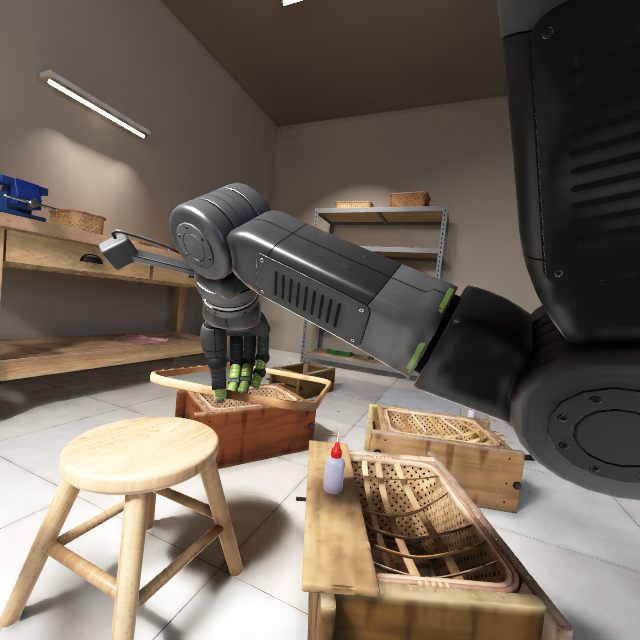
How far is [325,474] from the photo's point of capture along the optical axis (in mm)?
613

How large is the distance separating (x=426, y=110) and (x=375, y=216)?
114.4 cm

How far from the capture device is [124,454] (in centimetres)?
55.1

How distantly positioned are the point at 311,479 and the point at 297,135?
3884mm

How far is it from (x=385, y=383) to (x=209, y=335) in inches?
94.06

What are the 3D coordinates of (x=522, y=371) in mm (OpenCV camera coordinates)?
(117, 30, 186)

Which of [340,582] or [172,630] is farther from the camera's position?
[172,630]

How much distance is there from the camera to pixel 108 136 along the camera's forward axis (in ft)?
6.73

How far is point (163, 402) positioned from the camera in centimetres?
166.3

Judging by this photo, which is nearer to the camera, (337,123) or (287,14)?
(287,14)

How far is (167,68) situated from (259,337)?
290.1 cm

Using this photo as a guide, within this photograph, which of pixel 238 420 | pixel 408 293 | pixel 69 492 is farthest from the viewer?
pixel 238 420

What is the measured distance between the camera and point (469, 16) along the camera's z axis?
7.075 ft

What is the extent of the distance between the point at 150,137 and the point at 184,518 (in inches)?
98.71

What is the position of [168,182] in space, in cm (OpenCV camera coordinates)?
(-117.4, -106.5, 249.6)

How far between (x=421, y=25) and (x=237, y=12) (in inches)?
51.57

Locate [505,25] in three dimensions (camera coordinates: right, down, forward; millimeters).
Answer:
(74, -117, 128)

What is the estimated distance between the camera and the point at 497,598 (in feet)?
1.40

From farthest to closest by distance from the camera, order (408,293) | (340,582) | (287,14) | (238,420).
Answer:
(287,14), (238,420), (340,582), (408,293)

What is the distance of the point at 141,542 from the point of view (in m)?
0.49

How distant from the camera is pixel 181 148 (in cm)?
257.1

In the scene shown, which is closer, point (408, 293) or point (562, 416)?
point (562, 416)

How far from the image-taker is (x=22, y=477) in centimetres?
93.3
